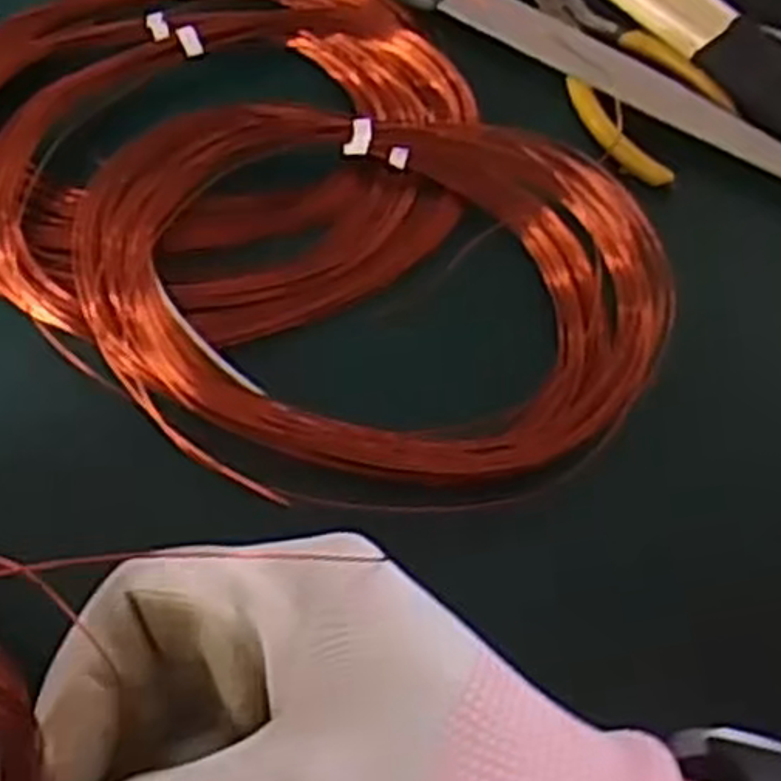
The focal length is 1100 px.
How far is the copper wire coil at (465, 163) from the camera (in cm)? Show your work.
Opposite edges: (84, 318), (671, 268)
Real span ≈ 17.9 cm
Span in the image = sqrt((671 - 84)^2 + (318 - 268)^2) = 589 px
Distance from the camera = focal length * real span / span in the image = 1100 * 17.9 / 589 = 33.4 cm
